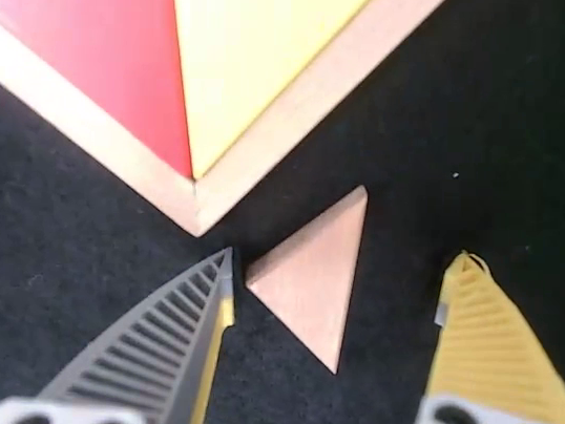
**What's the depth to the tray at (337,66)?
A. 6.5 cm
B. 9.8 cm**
B.

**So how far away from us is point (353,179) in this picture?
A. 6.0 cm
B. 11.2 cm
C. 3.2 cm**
B.

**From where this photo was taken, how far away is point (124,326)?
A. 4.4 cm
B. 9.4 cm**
B.

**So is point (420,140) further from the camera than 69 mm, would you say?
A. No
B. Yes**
B.

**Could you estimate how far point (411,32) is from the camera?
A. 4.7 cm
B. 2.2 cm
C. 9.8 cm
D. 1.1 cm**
C.

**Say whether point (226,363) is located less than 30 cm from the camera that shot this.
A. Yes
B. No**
A.

